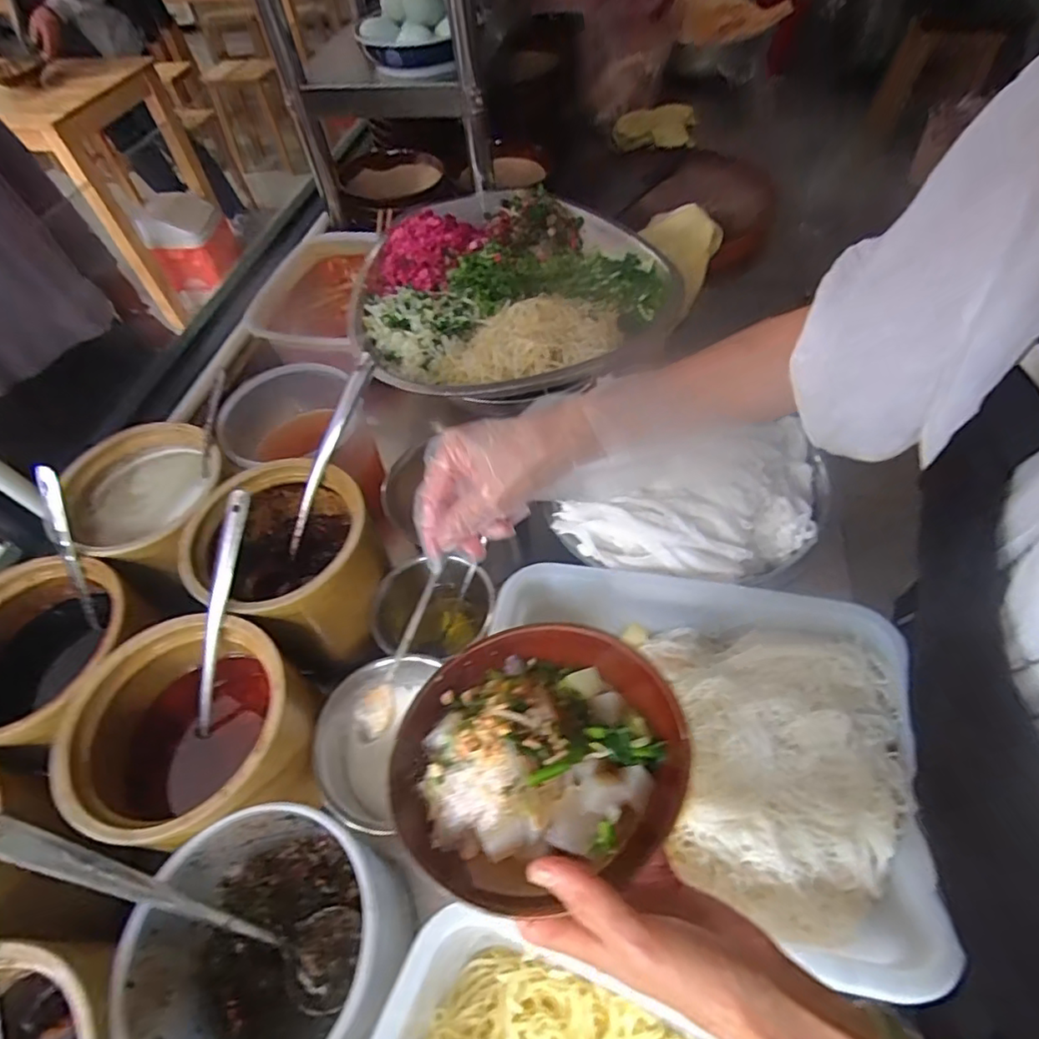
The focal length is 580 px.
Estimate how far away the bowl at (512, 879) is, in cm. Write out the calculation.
Edge pixels: (388, 771), (690, 771)
Actual span ≈ 19.4 cm
Span in pixels = 690 − 388 = 302 px
Distance from the camera = focal length × actual span ÷ span in pixels = 580 × 19.4 ÷ 302 = 37.3 cm
